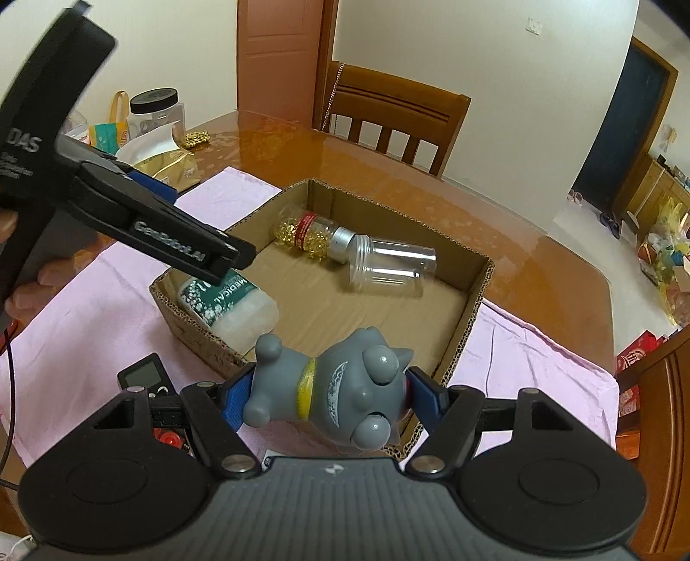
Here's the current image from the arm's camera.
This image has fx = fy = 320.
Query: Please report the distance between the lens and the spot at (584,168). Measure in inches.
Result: 100.4 inches.
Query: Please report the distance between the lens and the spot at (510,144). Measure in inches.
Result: 62.5 inches.
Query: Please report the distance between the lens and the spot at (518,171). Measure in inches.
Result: 65.9 inches.
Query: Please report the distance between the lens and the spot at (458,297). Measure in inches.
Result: 14.5 inches.
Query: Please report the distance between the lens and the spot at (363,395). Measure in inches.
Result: 4.2 inches.
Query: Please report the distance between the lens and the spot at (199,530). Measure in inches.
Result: 1.4 inches.
